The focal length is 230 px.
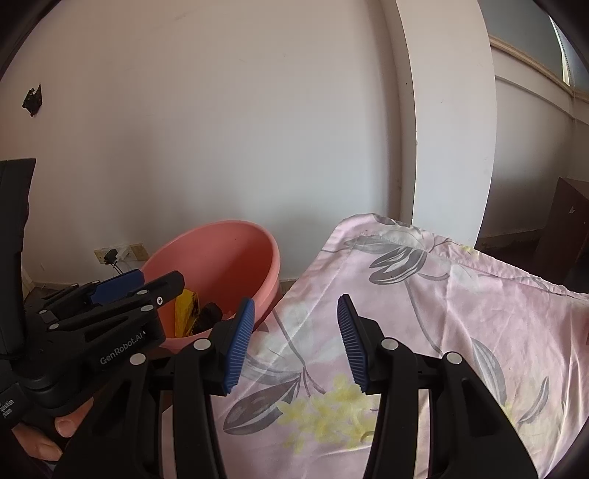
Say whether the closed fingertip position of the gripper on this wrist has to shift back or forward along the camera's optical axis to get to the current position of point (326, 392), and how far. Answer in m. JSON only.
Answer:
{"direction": "forward", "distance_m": 0.032}

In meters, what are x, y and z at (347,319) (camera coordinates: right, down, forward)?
(0.024, 0.036, 0.102)

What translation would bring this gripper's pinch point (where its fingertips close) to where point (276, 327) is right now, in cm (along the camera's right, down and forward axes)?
(-2.1, 4.8, 8.8)

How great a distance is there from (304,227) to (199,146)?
0.417 metres

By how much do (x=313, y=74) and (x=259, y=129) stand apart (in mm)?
208

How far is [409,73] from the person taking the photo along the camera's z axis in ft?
1.156

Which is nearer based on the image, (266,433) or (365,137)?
(266,433)

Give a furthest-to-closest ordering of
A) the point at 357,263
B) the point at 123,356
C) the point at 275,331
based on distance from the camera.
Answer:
1. the point at 357,263
2. the point at 275,331
3. the point at 123,356

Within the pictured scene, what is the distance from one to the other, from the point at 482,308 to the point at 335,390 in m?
0.185

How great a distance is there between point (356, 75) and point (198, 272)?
22.94 inches

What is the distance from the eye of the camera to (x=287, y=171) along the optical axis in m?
0.620

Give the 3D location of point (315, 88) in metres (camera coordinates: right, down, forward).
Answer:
(0.048, -0.392, 0.477)

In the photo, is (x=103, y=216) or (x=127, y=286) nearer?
(x=127, y=286)

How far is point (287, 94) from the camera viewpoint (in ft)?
1.610

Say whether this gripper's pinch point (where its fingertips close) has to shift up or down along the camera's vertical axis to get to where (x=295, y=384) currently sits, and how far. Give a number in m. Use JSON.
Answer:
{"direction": "down", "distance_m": 0.088}

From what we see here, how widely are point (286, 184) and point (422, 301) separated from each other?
515 millimetres

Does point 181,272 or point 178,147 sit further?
point 178,147

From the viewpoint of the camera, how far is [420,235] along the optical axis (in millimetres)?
283

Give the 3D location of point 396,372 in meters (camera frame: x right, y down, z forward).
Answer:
(0.033, 0.042, 0.060)

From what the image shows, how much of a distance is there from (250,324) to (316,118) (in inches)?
22.07

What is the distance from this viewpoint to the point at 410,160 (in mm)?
498

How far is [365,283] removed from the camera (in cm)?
25.5

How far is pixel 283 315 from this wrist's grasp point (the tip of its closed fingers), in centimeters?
10.8

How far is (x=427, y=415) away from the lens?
0.121 meters

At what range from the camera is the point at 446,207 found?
1.723ft

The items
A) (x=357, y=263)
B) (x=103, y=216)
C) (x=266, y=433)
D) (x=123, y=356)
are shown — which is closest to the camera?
(x=123, y=356)

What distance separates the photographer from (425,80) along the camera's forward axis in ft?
1.128
